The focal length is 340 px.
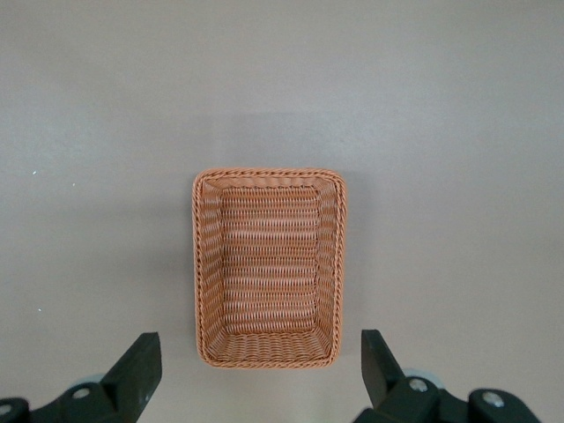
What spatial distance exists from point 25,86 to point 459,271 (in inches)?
32.25

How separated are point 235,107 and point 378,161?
26.1 cm

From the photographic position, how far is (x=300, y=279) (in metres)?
0.617

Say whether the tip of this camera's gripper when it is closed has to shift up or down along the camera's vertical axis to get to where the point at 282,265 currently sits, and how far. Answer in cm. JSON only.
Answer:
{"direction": "down", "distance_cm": 3.5}

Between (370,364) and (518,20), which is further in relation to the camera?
(518,20)

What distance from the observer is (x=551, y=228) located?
1.975 ft

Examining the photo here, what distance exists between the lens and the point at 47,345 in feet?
2.080

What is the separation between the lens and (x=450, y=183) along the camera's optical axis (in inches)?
23.30

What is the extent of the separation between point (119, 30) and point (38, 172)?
0.923 feet

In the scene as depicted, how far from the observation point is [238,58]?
0.563 meters

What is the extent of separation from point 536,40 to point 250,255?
598 millimetres

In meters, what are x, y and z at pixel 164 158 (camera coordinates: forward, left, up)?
(0.588, 0.207, 0.095)

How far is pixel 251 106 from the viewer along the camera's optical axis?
57.5 centimetres

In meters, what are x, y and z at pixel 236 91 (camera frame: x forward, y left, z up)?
(0.571, 0.080, 0.204)

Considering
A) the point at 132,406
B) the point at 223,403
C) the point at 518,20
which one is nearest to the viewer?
the point at 132,406

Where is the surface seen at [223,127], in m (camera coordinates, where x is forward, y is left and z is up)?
(0.581, 0.103, 0.146)

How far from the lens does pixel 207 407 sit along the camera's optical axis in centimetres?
65.0

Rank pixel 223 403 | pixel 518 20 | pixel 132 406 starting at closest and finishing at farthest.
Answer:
pixel 132 406 < pixel 518 20 < pixel 223 403

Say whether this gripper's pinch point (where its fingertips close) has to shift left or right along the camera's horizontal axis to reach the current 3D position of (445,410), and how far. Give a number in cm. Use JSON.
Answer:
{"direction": "right", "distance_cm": 5.8}

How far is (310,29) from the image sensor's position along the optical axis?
0.556 metres

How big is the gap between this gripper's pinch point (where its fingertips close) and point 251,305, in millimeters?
475

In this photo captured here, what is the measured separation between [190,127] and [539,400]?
826 millimetres

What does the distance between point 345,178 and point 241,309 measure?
0.303 metres

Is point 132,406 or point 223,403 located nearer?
point 132,406

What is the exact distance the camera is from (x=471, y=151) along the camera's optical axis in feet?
1.915

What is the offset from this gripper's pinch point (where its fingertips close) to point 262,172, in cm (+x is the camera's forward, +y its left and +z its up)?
(37.7, 2.4, 12.4)

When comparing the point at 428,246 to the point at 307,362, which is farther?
the point at 428,246
